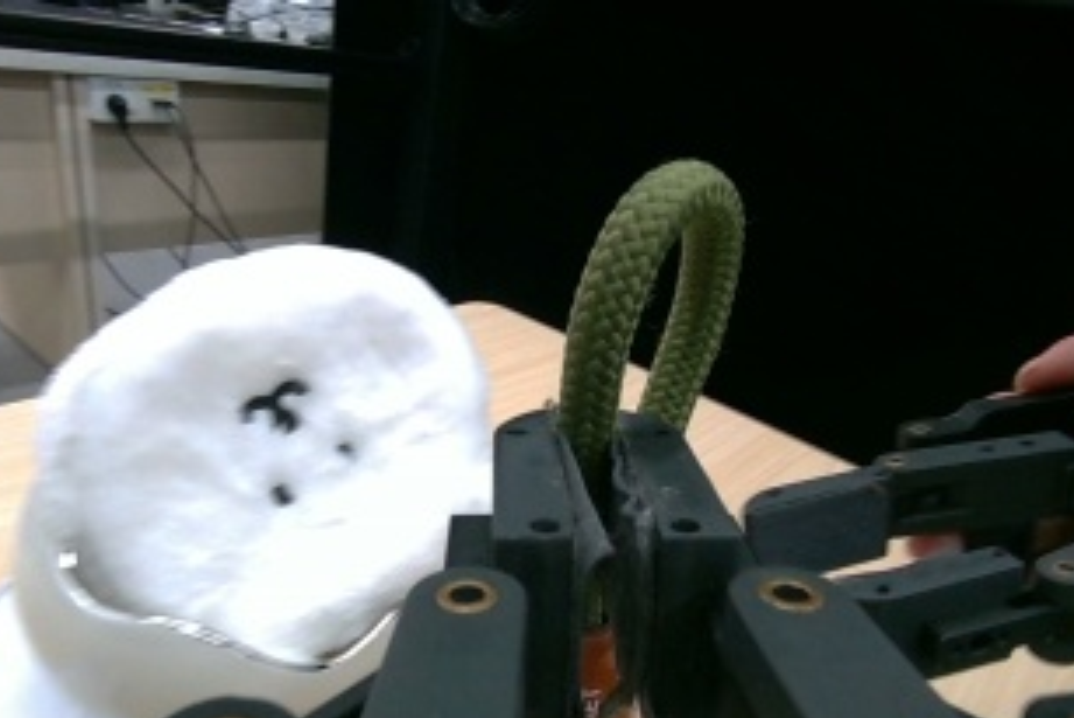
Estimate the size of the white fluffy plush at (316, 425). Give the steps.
Actual size ≈ 14.5 cm
Opposite edges: (85, 580), (461, 329)
Size in the image = √((461 − 85)² + (580 − 329)²) = 452 px
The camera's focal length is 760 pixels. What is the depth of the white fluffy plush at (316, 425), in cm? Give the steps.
Distance = focal length × actual size / size in the image = 760 × 14.5 / 452 = 24.4 cm
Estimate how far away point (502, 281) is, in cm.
146.4
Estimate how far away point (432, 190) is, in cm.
143.8
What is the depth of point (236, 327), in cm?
23.3
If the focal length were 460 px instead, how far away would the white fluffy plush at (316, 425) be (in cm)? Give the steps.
Distance = focal length × actual size / size in the image = 460 × 14.5 / 452 = 14.8 cm
